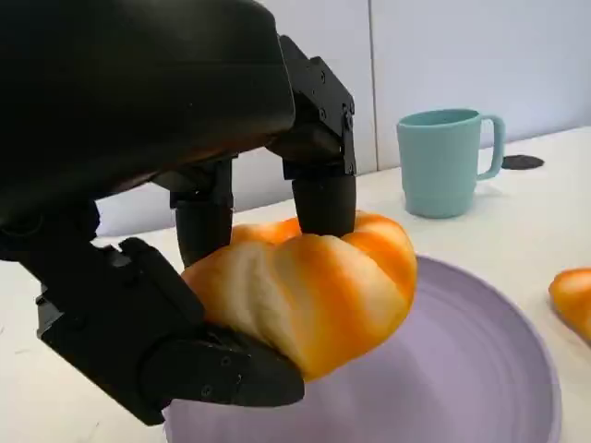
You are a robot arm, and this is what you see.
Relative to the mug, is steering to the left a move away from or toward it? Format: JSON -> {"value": "away from"}
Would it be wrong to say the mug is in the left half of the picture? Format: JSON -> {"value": "yes"}
